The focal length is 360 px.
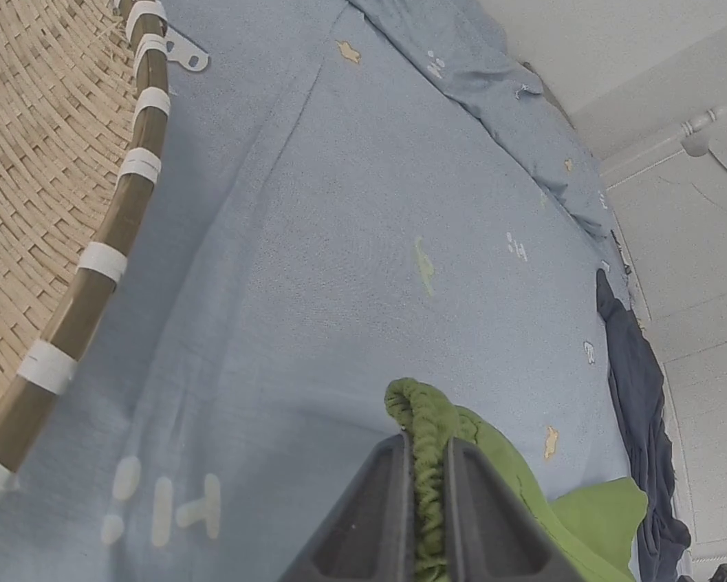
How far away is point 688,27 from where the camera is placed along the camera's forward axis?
35.20 inches

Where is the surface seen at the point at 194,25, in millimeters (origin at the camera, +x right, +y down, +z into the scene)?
(-128, -182, 205)

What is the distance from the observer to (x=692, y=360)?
69.7cm

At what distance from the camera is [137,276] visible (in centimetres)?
14.7

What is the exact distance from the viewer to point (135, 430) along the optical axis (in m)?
0.127

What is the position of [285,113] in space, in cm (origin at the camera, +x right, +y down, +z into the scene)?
(-5.9, -12.5, 23.8)

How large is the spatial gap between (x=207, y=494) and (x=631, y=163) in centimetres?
147.3

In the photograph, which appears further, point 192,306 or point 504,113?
point 504,113

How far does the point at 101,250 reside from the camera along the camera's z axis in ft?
0.247

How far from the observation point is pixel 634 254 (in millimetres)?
933

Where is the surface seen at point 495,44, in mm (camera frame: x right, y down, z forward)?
(240, -474, 556)

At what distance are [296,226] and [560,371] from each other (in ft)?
1.167

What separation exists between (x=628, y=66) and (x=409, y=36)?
4.979 feet

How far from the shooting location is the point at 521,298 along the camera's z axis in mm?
384

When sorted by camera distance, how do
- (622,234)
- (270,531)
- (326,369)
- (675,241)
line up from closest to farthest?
(270,531) → (326,369) → (675,241) → (622,234)

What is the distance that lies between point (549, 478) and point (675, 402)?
0.755 metres

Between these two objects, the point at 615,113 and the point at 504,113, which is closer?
the point at 504,113

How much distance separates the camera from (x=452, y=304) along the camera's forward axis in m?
0.292

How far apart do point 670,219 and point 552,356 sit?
91.9 centimetres

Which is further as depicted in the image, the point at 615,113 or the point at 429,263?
the point at 615,113

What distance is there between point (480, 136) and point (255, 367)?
459 mm

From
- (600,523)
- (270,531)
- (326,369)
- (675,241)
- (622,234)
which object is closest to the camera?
(270,531)

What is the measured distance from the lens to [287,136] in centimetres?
23.2
